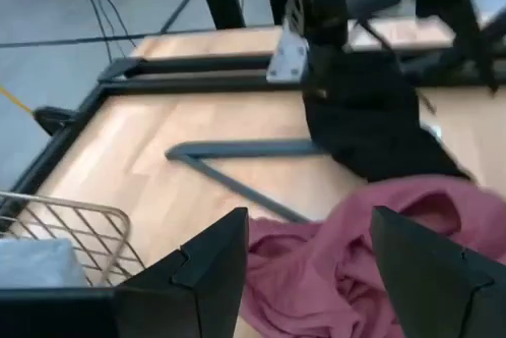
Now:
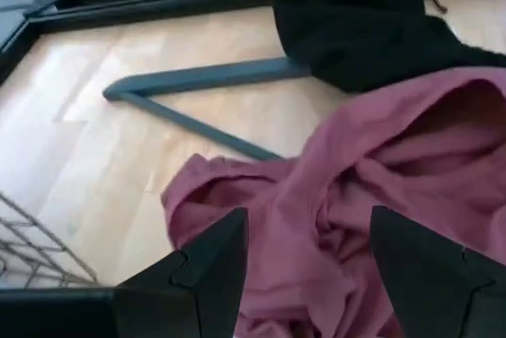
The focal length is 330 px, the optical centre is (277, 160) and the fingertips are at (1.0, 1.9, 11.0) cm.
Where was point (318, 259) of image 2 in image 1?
[336, 298]
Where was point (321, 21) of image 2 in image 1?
[340, 119]
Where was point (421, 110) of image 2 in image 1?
[404, 205]
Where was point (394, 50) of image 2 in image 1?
[392, 153]
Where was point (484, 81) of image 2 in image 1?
[444, 195]
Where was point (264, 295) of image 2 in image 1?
[299, 320]
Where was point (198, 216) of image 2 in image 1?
[252, 263]
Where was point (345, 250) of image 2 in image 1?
[353, 295]
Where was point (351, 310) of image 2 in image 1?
[355, 334]
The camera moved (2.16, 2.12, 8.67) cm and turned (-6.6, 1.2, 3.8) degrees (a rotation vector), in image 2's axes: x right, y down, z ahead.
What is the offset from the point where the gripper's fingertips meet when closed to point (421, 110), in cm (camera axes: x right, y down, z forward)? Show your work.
Match in image 1: (404, 205)
Lens distortion: small
With the camera's turn undone = (404, 205) rotated by (6.6, -1.2, -3.8) degrees = (397, 158)
Disparity in y = 158 - 110 = 48 px
Pixels from centre = 158 - 160 = -2 px
Depth = (focal length · move down - pixels from centre · move ahead) / disparity = (330 · 2.12 - (-2) · 8.67) / 48 = (699.6 - (-17.34)) / 48 = 716.94 / 48 = 14.9 cm
Right of the camera = (x - centre x) · depth / focal length = (421 - 277) · 14.9 / 330 = 6.5 cm
Down from the camera = (y - centre y) · depth / focal length = (110 - 160) · 14.9 / 330 = -2.3 cm
From the fingertips = (right, down, depth) - fingertips = (6.5, -2.3, 14.9) - (1.0, 1.9, 11.0) = (5.5, -4.2, 3.9) cm
Is that point where the fingertips would close? no
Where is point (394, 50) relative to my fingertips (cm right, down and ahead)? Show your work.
Match in image 1: (392, 153)
Lens distortion: small
With the camera's turn undone = (392, 153) rotated by (6.6, -1.2, -3.8) degrees = (383, 107)
Disparity in y = 107 - 50 = 57 px
Pixels from centre = 107 - 160 = -53 px
Depth = (focal length · move down - pixels from centre · move ahead) / disparity = (330 · 2.12 - (-53) · 8.67) / 57 = (699.6 - (-459.51)) / 57 = 1159.11 / 57 = 20.3 cm
Right of the camera = (x - centre x) · depth / focal length = (394 - 277) · 20.3 / 330 = 7.2 cm
Down from the camera = (y - centre y) · depth / focal length = (50 - 160) · 20.3 / 330 = -6.8 cm
From the fingertips = (right, down, depth) - fingertips = (7.2, -6.8, 20.3) - (1.0, 1.9, 11.0) = (6.2, -8.7, 9.3) cm
Is that point where the fingertips would close? no
